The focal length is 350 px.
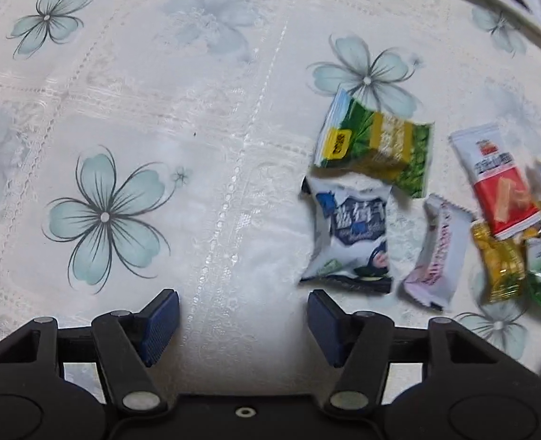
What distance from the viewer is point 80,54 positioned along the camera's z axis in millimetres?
200

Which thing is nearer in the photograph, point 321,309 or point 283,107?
point 321,309

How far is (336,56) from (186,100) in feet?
0.339

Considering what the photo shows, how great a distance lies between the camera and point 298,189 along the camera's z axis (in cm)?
19.4

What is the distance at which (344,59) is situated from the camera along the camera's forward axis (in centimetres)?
21.5

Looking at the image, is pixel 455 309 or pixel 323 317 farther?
pixel 455 309

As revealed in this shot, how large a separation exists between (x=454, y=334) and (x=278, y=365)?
107mm

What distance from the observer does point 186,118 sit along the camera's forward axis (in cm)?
19.7

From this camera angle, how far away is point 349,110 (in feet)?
0.623

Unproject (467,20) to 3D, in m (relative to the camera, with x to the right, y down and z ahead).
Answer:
(0.178, -0.173, 0.239)

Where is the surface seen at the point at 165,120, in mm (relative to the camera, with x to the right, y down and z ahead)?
(-61, -58, 195)

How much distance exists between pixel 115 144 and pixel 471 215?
21.8 cm

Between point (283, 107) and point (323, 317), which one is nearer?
point (323, 317)

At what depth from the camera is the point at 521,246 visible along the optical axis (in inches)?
7.31

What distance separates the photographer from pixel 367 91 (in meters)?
0.212

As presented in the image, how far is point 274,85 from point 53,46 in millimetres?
167

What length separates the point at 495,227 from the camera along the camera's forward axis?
191 mm
